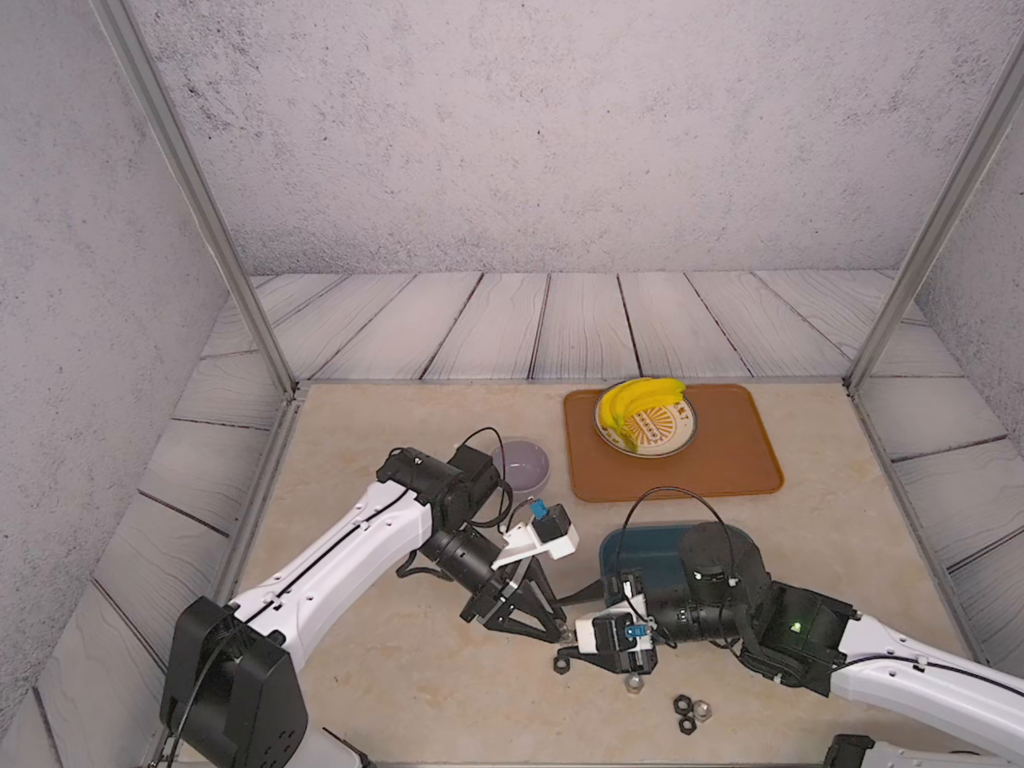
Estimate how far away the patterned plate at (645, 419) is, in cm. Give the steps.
Edge pixels: (645, 378), (645, 460)
Actual span ≈ 15.9 cm
Span in pixels = 460 - 378 = 82 px
Focal length ≈ 600 px
Depth = focal length · actual span / span in pixels = 600 · 15.9 / 82 = 116.3 cm
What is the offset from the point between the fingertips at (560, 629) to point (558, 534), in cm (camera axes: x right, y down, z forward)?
-0.4, -11.1, -4.0
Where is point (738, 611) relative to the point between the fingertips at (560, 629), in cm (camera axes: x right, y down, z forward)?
15.7, -5.3, -11.1
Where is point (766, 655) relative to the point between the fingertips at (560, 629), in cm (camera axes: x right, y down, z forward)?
18.0, -1.7, -11.9
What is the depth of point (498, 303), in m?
1.12
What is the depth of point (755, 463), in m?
1.10
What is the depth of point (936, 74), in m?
0.83
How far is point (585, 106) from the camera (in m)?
0.87
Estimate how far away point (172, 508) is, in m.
0.89
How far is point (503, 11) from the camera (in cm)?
78.0
